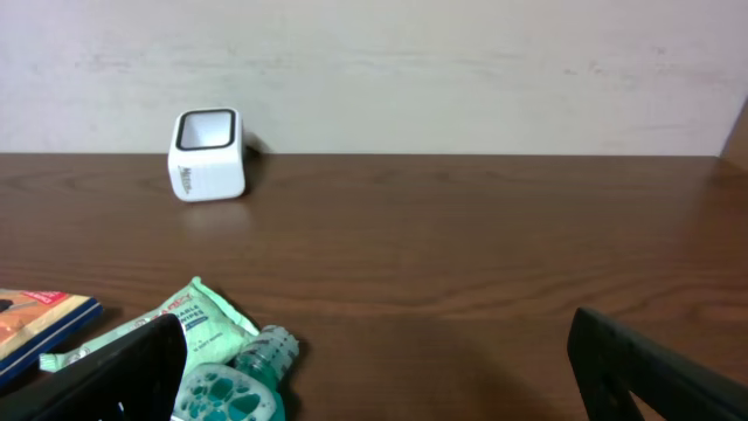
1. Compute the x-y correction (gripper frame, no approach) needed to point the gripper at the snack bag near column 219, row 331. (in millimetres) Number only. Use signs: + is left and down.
110, 123
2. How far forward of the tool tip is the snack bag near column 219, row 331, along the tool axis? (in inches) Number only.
5.5
